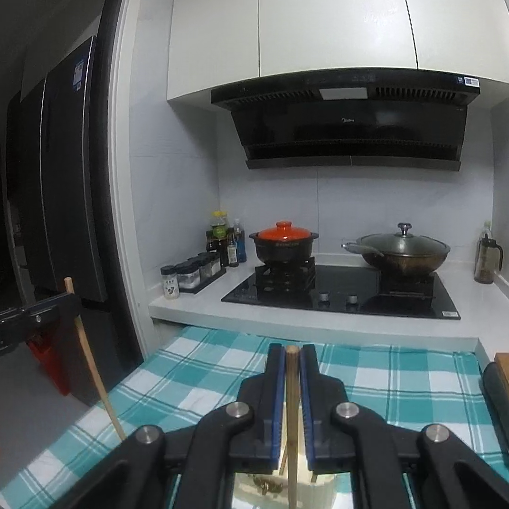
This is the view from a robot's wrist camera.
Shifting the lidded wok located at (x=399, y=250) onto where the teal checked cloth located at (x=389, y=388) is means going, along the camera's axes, 11 cm left, 32 cm down and 26 cm back.
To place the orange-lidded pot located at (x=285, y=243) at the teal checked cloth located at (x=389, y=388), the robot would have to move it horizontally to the right in the image.
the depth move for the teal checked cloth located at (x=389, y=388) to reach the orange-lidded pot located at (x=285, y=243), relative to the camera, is farther
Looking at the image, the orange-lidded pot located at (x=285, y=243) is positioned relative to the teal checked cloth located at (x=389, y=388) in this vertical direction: up.
